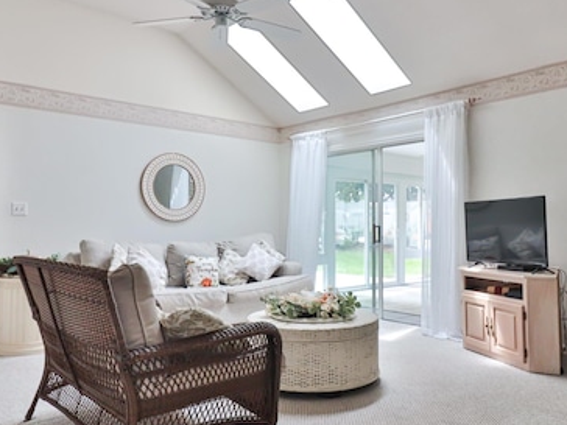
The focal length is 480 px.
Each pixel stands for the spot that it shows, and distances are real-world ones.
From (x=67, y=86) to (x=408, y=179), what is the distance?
13.2ft

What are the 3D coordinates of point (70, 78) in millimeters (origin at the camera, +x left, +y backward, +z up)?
(2265, -5385, 1432)

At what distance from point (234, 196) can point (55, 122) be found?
2.34m

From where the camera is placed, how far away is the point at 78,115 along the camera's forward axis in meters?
5.43

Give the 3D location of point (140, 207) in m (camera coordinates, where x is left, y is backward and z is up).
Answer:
(1.66, -5.81, 0.05)

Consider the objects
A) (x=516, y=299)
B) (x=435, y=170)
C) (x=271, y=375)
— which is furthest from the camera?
(x=435, y=170)

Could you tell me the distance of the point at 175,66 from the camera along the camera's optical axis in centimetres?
619

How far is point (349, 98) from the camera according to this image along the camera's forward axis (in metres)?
5.92

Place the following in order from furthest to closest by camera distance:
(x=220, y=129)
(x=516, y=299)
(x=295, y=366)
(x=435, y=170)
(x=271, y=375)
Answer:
(x=220, y=129) → (x=435, y=170) → (x=516, y=299) → (x=295, y=366) → (x=271, y=375)

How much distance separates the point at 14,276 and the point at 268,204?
3410 millimetres

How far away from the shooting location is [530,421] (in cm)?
272

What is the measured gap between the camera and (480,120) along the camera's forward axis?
4860 mm

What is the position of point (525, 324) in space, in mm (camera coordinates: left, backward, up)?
(-1931, -3703, -894)

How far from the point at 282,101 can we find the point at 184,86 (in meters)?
1.28

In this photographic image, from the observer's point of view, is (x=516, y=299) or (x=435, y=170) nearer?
(x=516, y=299)

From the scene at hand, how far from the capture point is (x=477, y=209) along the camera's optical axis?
449cm

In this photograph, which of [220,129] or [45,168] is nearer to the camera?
[45,168]

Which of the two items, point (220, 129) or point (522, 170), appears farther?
point (220, 129)

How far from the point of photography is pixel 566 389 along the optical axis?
10.6 feet

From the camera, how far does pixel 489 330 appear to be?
13.4 feet

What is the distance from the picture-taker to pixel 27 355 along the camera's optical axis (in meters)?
4.43

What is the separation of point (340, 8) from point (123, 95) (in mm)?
2651

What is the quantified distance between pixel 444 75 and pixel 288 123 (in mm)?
2598
